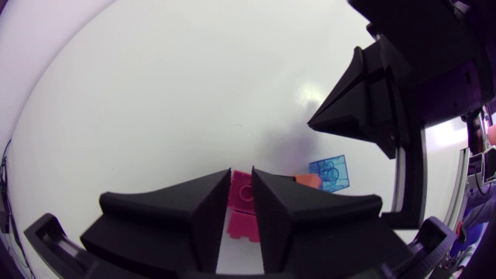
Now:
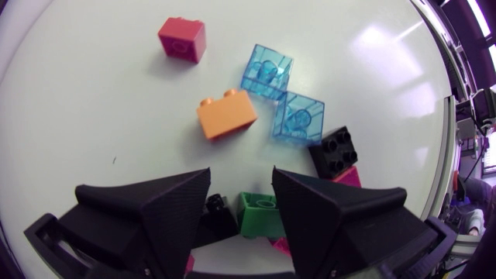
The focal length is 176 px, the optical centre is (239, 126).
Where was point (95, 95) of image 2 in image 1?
hidden
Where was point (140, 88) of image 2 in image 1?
hidden
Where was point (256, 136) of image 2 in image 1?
hidden
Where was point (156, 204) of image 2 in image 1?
on the gripper
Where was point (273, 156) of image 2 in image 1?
hidden
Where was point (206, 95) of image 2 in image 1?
hidden
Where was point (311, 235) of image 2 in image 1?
on the gripper
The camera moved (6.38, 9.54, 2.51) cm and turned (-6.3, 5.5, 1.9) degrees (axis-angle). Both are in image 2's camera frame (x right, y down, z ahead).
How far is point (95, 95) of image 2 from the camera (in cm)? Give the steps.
Match in image 1: hidden, so can't triangulate
Estimated depth ≈ 12.3 cm
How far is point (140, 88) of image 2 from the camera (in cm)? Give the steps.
Match in image 1: hidden, so can't triangulate
Estimated depth ≈ 12.9 cm
